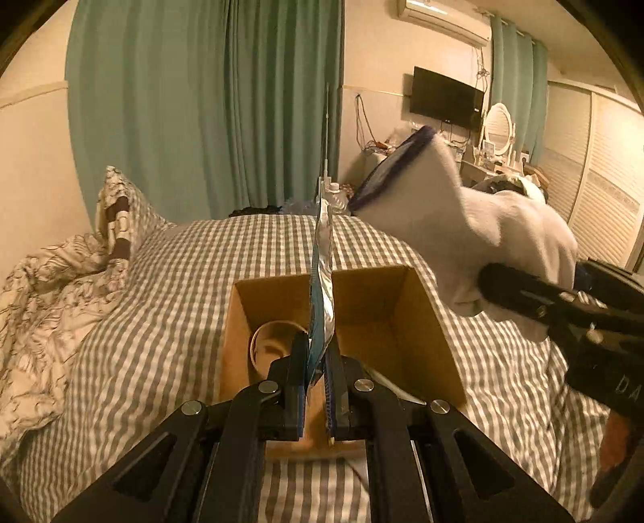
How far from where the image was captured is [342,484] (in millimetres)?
198

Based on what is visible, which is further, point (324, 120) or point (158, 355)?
point (324, 120)

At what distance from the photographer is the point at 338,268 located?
0.44 metres

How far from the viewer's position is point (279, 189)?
211.9 centimetres

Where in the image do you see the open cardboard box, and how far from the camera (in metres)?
(427,322), 0.251 metres

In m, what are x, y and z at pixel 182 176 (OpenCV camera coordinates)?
(-0.681, -0.519, 1.097)

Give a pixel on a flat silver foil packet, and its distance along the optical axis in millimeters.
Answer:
(323, 290), 98 millimeters

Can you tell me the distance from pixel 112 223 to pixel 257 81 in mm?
1881

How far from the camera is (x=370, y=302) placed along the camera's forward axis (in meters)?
0.32

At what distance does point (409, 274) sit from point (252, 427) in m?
0.28

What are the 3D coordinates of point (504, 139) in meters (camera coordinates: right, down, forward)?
(1.840, -1.302, 1.565)

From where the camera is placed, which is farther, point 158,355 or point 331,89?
point 331,89

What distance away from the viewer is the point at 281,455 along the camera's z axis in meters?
0.17

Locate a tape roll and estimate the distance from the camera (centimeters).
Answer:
[274,342], 32.4 centimeters

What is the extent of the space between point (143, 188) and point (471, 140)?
2.51 m

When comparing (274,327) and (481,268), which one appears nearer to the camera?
(481,268)

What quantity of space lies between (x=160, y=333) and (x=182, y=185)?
1084mm

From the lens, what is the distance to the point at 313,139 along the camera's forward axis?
188.4 centimetres

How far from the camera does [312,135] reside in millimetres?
1865

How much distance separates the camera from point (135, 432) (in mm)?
182
